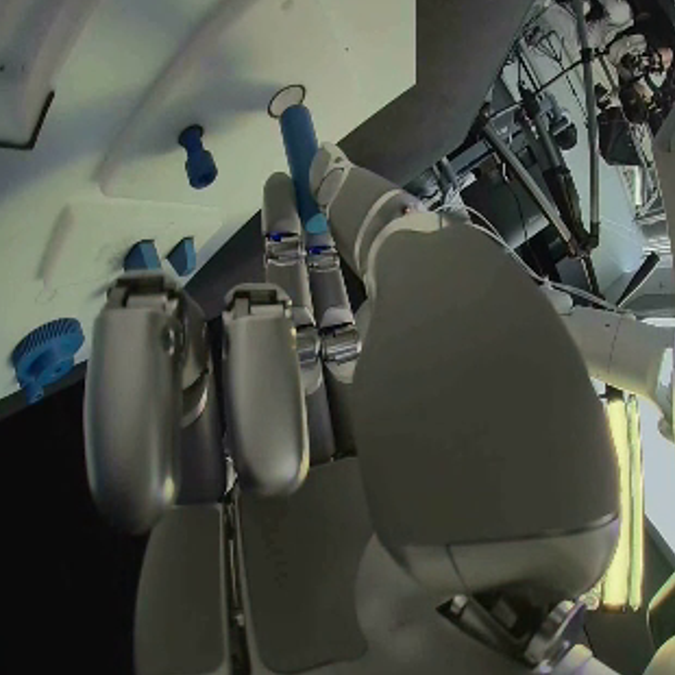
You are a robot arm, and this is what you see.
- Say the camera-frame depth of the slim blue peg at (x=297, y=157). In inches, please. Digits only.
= 5
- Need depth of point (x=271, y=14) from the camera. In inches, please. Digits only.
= 3
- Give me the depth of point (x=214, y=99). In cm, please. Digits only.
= 11
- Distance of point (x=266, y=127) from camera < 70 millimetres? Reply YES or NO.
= NO
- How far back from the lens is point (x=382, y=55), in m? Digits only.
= 0.15
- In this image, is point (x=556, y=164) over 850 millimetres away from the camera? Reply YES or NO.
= NO
